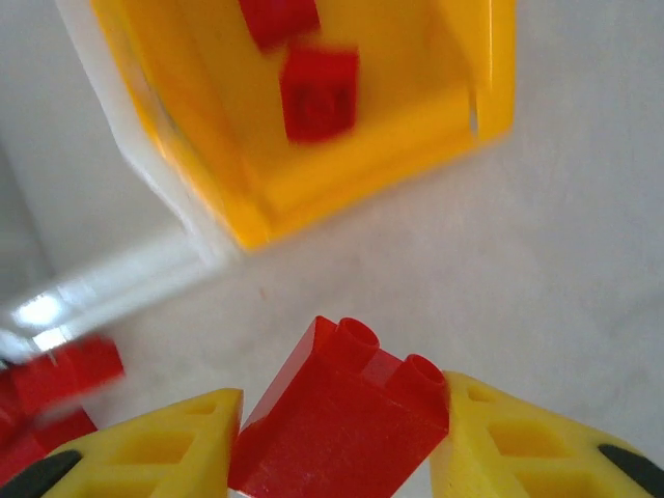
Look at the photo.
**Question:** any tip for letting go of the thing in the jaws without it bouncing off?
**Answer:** lower it before opening

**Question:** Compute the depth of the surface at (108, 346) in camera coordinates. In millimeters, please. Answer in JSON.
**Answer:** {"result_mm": 209}

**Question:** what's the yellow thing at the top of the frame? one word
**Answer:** bin

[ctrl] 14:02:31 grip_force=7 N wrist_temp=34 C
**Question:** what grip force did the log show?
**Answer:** 7 N

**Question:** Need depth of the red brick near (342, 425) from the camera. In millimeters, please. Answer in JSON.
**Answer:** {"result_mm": 79}

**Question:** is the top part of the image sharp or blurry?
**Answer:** blurry

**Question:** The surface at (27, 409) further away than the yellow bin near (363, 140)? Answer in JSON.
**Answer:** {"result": true}

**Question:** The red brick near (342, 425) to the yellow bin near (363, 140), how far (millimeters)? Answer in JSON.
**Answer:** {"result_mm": 108}

